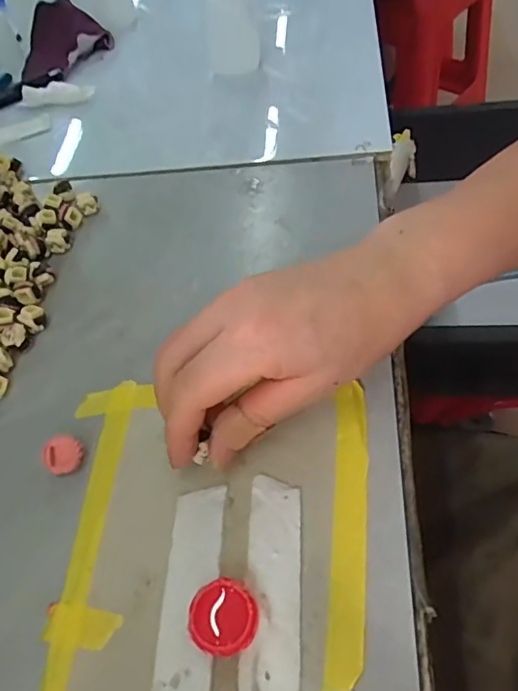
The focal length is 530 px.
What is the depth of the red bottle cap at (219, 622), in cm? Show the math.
Edges: (223, 577), (223, 657)
Physical size ≈ 3.3 cm
Apparent size = 657 - 577 = 80 px
Distance = focal length × physical size / apparent size = 530 × 3.3 / 80 = 21.9 cm
